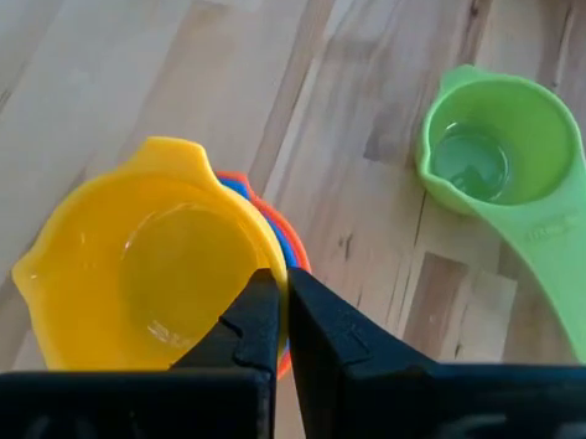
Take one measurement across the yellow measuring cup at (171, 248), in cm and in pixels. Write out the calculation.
Real span ≈ 6.5 cm
Edges: (28, 304), (260, 214)
Span in the image = √((260 − 28)² + (304 − 214)²) = 249 px
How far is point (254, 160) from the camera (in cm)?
22.6
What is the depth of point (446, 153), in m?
0.210
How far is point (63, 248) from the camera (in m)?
0.111
